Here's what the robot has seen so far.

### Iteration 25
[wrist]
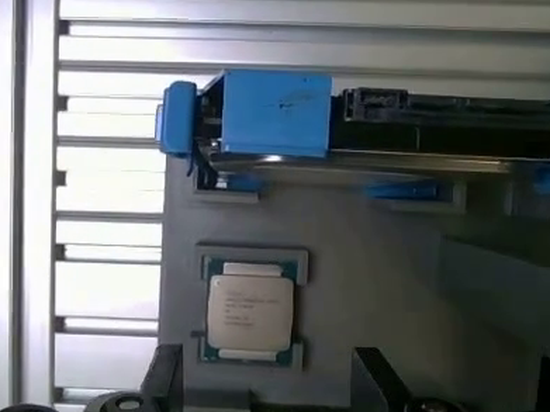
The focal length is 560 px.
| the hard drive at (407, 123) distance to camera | 0.141 metres |
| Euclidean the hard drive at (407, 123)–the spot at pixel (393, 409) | 0.068 metres |

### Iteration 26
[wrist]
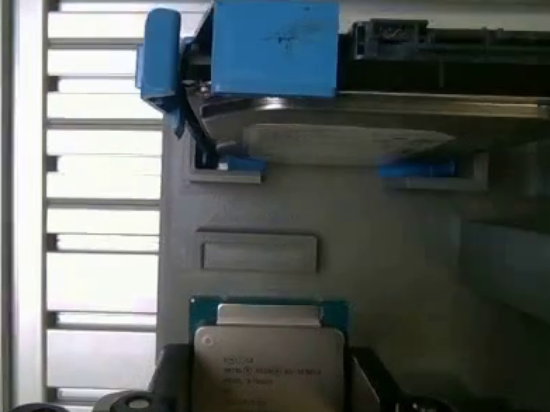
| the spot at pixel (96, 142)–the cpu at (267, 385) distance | 0.177 metres |

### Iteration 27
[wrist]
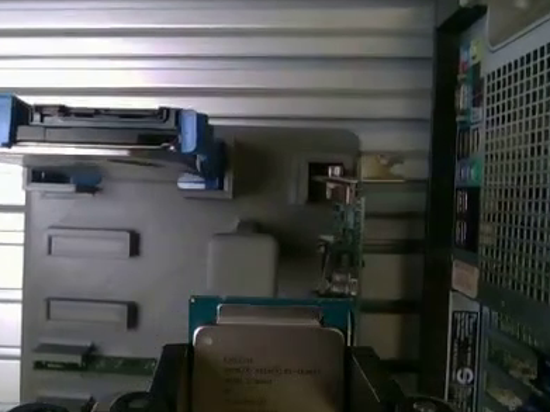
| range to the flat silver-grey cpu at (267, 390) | 0.137 metres |
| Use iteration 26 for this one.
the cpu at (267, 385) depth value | 0.138 metres |
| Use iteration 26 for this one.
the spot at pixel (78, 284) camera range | 0.273 metres |

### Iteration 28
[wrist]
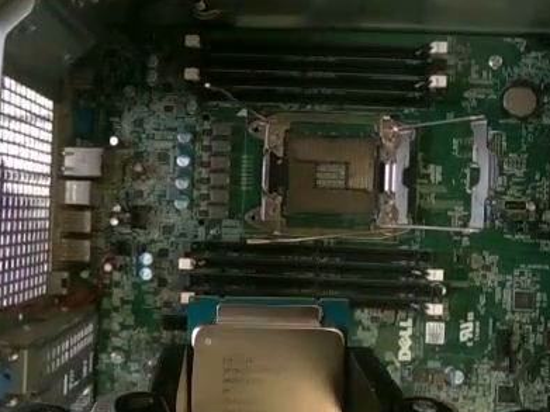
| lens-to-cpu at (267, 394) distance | 0.136 metres |
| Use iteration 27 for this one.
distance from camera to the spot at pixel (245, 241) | 0.223 metres |
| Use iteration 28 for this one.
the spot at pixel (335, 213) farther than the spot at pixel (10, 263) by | 0.103 metres |
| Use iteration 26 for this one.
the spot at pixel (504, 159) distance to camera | 0.273 metres |
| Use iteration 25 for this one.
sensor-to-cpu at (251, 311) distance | 0.276 metres |
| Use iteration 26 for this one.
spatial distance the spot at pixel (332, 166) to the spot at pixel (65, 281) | 0.146 metres |
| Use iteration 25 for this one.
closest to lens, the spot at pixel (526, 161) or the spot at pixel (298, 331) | the spot at pixel (526, 161) |
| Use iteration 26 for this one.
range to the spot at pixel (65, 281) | 0.273 metres |
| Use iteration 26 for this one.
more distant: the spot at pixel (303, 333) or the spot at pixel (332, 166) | the spot at pixel (332, 166) |
